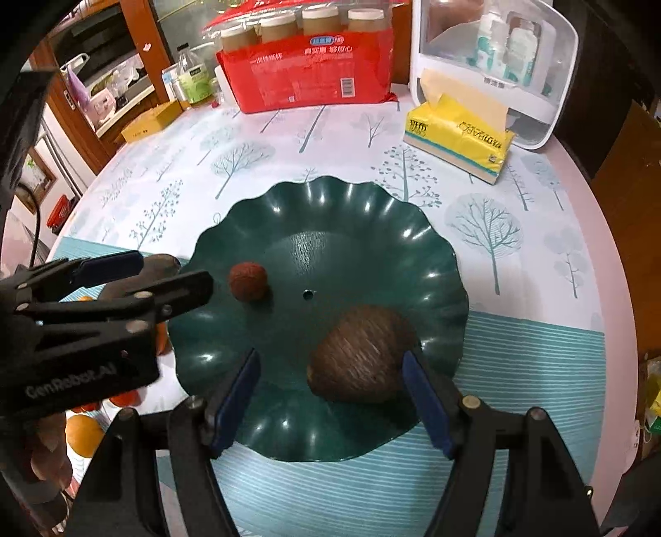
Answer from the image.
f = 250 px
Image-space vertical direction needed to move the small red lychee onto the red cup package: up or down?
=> Up
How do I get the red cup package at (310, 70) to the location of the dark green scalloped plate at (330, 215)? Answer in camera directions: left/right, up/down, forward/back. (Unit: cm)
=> Right by 3.4 cm, then down by 28.0 cm, then back by 6.3 cm
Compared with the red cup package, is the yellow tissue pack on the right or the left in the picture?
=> Right
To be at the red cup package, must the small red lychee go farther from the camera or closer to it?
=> Farther
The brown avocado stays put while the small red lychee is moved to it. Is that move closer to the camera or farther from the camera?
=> Closer
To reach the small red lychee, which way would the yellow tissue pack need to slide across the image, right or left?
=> Left
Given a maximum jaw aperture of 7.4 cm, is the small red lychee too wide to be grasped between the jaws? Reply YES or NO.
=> NO
